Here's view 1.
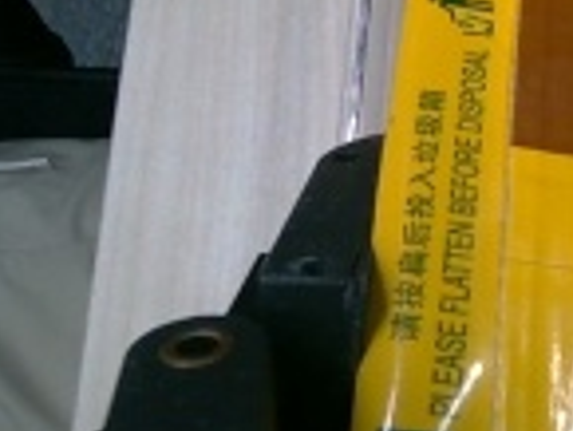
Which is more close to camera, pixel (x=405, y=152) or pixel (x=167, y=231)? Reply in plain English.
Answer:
Going with pixel (x=405, y=152).
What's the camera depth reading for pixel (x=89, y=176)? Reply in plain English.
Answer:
Approximately 0.353 m.
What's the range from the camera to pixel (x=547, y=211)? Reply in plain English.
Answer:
Its depth is about 0.077 m.
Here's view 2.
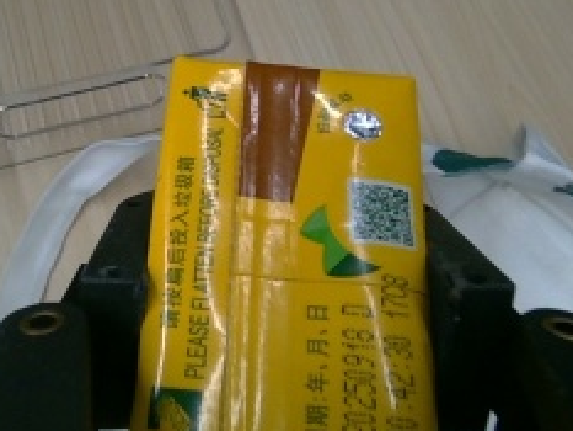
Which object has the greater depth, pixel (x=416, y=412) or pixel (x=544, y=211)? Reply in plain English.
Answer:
Pixel (x=544, y=211), it's more distant.
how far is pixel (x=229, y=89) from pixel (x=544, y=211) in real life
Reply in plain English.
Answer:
Roughly 0.245 m.
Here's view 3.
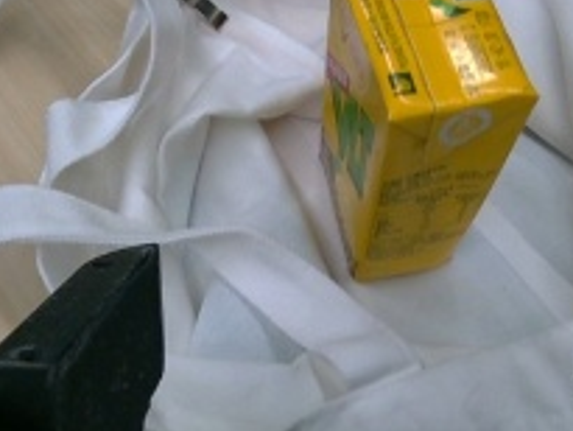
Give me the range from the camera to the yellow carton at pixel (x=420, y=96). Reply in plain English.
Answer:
Around 0.150 m.
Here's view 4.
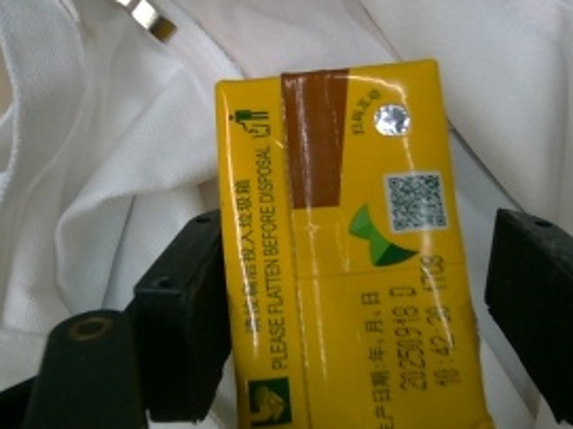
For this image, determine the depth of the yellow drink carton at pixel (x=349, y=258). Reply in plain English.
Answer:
Estimated at 0.073 m.
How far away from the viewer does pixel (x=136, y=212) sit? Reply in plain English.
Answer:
0.169 m or so.
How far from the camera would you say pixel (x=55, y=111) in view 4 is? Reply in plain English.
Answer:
0.133 m from the camera.
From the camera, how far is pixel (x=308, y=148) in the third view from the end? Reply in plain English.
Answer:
The depth is 0.086 m.
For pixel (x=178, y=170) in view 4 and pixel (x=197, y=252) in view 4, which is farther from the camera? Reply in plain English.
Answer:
It would be pixel (x=178, y=170) in view 4.
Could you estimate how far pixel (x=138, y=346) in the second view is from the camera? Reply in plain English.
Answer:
Somewhere near 0.074 m.
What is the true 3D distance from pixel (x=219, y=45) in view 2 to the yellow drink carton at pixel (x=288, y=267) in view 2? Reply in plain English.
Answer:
roughly 0.283 m
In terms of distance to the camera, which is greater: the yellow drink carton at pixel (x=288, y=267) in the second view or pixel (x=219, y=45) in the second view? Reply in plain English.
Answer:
Pixel (x=219, y=45) in the second view is the farther one.
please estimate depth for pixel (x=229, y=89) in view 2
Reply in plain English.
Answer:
Estimated at 0.086 m.
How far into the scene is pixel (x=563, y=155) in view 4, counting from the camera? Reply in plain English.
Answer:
0.152 m from the camera.
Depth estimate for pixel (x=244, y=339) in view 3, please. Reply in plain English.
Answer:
I'd say 0.202 m.
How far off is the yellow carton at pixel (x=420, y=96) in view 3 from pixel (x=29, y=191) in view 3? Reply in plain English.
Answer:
About 0.124 m.
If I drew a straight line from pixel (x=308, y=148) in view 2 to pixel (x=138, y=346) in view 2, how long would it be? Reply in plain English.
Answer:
It comes to 0.039 m.
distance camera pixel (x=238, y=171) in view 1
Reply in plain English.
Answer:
Approximately 0.226 m.
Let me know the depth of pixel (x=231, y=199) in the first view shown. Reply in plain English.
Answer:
That's 0.225 m.
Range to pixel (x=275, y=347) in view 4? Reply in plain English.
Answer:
0.072 m, roughly.
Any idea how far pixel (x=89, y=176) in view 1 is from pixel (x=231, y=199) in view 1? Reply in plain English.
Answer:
Approximately 0.141 m.
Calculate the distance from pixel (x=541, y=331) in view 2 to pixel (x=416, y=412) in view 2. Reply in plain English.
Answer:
I'd say 0.019 m.
